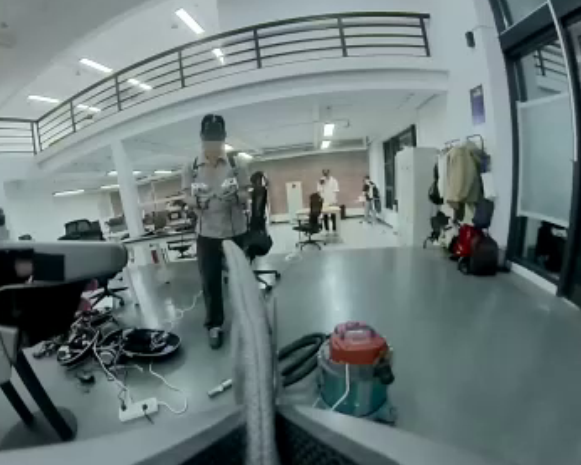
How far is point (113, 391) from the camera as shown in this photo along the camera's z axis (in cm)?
117.5

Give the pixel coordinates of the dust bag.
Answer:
(256, 457)

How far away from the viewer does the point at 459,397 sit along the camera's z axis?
3.300 feet

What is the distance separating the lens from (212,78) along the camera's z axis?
3.962 meters

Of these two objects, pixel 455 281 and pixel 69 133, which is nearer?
pixel 455 281

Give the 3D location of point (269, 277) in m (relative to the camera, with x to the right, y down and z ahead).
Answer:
(-0.255, 0.554, 3.058)

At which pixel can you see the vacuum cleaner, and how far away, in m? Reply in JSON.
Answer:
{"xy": [353, 368], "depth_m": 0.870}

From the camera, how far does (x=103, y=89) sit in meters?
4.074

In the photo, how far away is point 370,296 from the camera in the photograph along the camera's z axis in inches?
90.95

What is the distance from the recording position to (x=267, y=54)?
12.428ft

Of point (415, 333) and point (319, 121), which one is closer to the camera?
point (415, 333)

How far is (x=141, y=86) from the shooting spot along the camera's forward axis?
4.100 metres

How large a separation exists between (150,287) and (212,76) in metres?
3.573

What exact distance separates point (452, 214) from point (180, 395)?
13.449 ft

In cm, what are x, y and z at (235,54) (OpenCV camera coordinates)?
(-82.5, -294.3, 378.8)

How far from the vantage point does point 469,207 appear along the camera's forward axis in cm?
312.2

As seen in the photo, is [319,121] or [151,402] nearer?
[151,402]

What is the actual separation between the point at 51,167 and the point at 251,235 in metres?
5.370

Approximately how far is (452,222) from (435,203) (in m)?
0.569
